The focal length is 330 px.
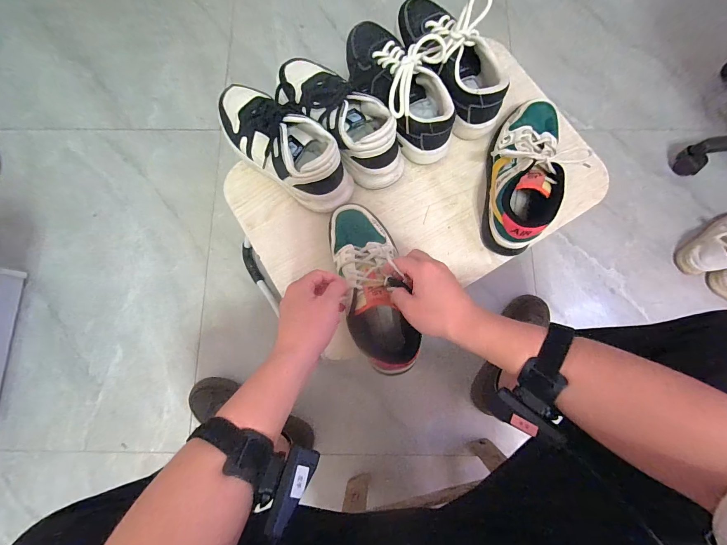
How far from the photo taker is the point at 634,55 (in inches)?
38.89

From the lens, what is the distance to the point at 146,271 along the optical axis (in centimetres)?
82.2

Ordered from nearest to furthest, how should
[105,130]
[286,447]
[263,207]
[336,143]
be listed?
[336,143] → [263,207] → [286,447] → [105,130]

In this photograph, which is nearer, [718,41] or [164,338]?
[164,338]

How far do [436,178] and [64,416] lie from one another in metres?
0.983

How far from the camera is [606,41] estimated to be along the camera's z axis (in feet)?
3.260

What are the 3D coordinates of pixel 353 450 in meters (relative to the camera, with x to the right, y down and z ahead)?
(-0.022, 0.399, 0.735)

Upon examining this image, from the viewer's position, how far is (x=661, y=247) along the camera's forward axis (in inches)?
33.34

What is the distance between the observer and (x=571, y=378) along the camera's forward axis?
0.939 feet

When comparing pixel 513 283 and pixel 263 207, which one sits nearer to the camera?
pixel 263 207

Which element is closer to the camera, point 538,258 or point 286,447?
point 286,447

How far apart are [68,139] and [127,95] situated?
0.204 metres

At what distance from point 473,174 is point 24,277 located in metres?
1.077

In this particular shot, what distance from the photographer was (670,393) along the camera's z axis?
24.2 centimetres

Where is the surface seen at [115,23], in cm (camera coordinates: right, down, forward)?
(-75.7, -76.1, 100.0)

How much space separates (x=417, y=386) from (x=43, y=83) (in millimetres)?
1363

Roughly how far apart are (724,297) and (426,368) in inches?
29.21

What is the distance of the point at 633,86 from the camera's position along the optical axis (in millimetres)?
993

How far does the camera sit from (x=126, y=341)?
786 millimetres

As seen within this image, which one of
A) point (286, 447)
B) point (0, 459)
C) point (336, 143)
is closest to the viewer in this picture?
point (336, 143)

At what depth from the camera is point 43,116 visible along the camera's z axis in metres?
0.938

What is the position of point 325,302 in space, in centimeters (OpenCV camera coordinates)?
(-4.4, 3.5, 37.4)

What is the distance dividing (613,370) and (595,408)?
3.6 cm
